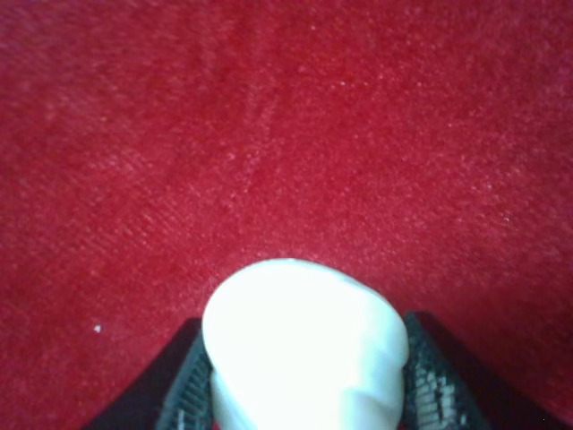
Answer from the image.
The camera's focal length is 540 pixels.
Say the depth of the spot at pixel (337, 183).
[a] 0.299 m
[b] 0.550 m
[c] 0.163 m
[c]
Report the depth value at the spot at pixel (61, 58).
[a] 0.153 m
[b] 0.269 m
[a]
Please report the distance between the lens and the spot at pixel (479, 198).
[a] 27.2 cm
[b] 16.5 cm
[b]
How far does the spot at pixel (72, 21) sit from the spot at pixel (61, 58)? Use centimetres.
1.1 cm
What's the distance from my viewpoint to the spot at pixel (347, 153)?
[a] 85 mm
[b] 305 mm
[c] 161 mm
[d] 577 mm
[c]
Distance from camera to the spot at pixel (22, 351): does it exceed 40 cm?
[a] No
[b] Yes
[a]
